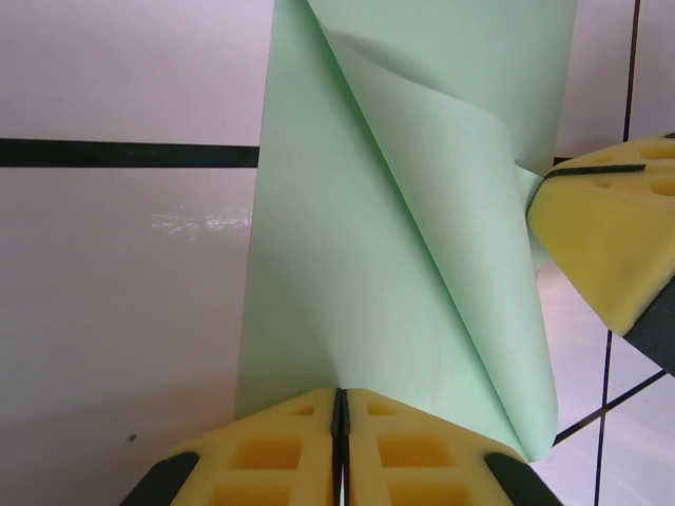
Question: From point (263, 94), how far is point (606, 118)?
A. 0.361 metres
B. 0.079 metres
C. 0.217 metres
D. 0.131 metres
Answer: D

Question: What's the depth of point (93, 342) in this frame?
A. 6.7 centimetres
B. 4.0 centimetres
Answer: A

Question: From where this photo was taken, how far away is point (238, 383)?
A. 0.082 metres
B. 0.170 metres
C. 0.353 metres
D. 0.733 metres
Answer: A

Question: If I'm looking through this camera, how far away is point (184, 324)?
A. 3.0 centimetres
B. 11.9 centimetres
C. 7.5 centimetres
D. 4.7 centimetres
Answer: C

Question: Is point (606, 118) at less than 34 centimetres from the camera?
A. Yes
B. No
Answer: A

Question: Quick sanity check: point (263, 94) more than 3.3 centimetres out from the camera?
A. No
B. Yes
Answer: B

